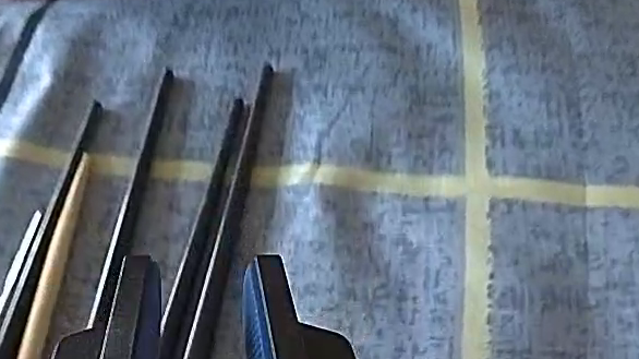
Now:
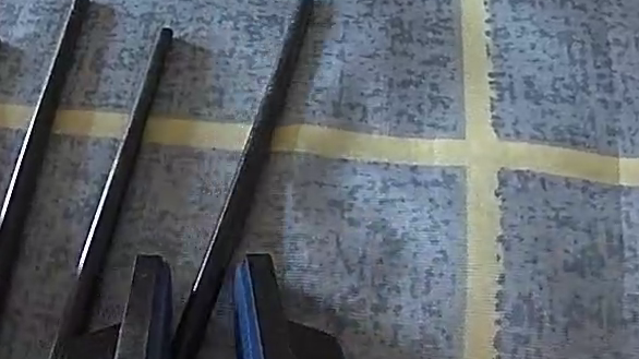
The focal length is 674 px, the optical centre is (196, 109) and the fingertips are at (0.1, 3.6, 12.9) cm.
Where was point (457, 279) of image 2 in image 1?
[458, 277]
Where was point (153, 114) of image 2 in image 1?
[229, 162]
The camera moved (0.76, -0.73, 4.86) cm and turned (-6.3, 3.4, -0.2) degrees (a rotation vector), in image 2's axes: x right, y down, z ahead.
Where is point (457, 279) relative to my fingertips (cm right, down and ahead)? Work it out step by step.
Same point in image 1: (458, 277)
Lens distortion: large, but it has little effect on this depth
Corrected for the turn = (458, 277) rotated by (6.3, -3.4, 0.2) degrees = (408, 198)
Parallax in y = 198 - 279 = -81 px
Pixels from centre = 198 - 109 = 89 px
Depth = (focal length * move down - pixels from centre * move ahead) / parallax = (674 * (-0.73) - 89 * 4.86) / (-81) = (-492.02 - 432.54) / (-81) = -924.56 / (-81) = 11.4 cm
Right of the camera: about 4.8 cm
Down from the camera: about 3.1 cm
Offset = (right, down, depth) - fingertips = (4.8, 3.1, 11.4) - (0.1, 3.6, 12.9) = (4.7, -0.5, -1.5) cm
Between the fingers? maybe
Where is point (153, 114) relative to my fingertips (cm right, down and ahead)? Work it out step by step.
Same point in image 1: (229, 162)
Lens distortion: small
Corrected for the turn = (229, 162) rotated by (6.3, -3.4, 0.2) degrees = (189, 88)
Parallax in x = 189 - 153 = 36 px
Pixels from centre = 189 - 196 = -7 px
Depth = (focal length * move right - pixels from centre * move ahead) / parallax = (674 * 0.76 - (-7) * 4.86) / 36 = (512.24 - (-34.02)) / 36 = 546.26 / 36 = 15.2 cm
Right of the camera = (x - centre x) * depth / focal length = (153 - 196) * 15.2 / 674 = -1.0 cm
Down from the camera = (y - centre y) * depth / focal length = (114 - 109) * 15.2 / 674 = 0.1 cm
Offset = (right, down, depth) - fingertips = (-1.0, 0.1, 15.2) - (0.1, 3.6, 12.9) = (-1.1, -3.5, 2.3) cm
Between the fingers? no
